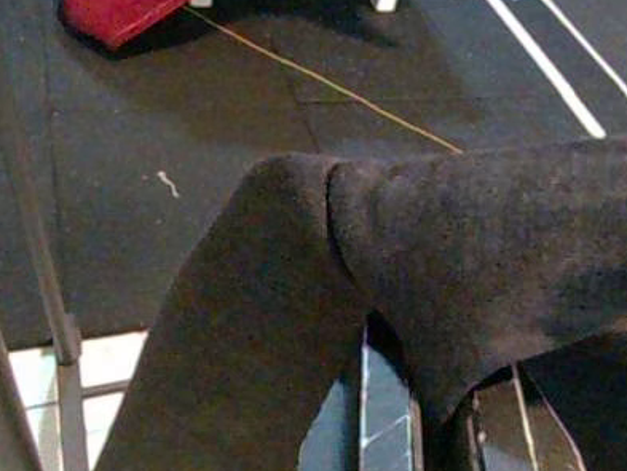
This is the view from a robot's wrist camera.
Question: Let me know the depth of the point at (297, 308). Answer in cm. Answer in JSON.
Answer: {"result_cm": 10.8}

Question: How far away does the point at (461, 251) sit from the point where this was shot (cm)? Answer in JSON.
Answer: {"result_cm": 7.3}

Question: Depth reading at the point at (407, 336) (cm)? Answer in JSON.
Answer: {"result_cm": 7.6}

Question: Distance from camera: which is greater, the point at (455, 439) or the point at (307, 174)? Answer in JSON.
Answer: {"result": "point at (307, 174)"}

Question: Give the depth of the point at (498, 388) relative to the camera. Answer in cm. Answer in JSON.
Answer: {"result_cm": 7.1}

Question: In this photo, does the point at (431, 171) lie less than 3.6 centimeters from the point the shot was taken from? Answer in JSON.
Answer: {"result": false}

